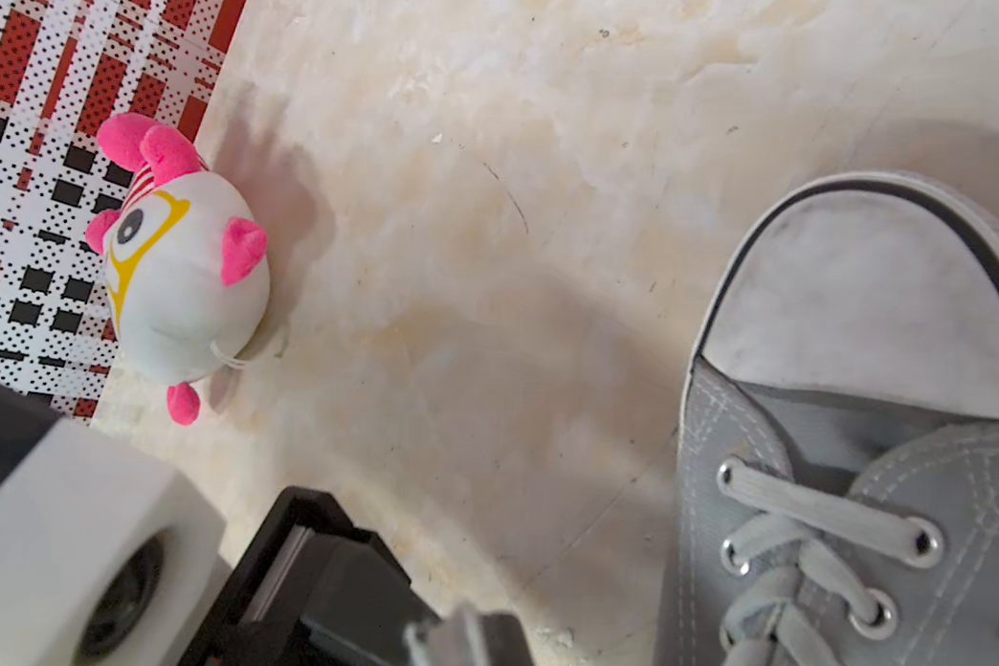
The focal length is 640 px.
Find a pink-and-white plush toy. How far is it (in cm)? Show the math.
Pixel: (188, 276)
Edges: (106, 284), (267, 236)
Apparent size = sqrt((267 - 106)^2 + (284 - 236)^2) = 168 px
Physical size ≈ 10.1 cm
Depth = focal length * physical size / apparent size = 640 * 10.1 / 168 = 38.5 cm
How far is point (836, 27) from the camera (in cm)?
20.3
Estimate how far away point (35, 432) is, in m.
0.09
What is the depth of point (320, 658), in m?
0.14
